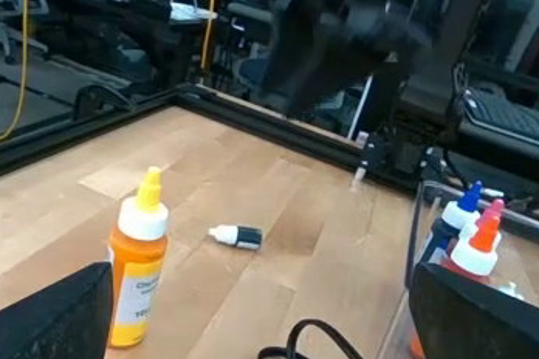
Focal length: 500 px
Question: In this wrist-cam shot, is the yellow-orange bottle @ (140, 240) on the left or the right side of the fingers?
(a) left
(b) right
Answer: (a) left

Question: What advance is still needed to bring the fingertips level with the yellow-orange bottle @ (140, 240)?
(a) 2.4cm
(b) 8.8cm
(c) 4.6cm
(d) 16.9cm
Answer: (d) 16.9cm

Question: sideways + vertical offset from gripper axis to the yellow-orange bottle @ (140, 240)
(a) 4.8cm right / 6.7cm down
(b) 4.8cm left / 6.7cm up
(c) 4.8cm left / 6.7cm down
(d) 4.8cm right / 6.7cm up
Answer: (c) 4.8cm left / 6.7cm down

